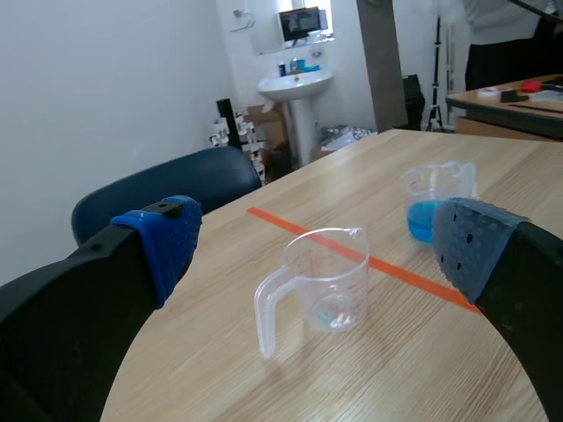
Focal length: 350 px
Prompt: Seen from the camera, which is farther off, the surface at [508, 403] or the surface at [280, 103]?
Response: the surface at [280, 103]

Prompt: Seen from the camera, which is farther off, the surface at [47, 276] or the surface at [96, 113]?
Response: the surface at [96, 113]

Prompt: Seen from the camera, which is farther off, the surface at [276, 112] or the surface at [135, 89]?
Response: the surface at [276, 112]

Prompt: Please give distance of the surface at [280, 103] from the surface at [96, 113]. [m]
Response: 1.36 m

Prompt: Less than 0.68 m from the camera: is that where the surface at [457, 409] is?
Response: yes

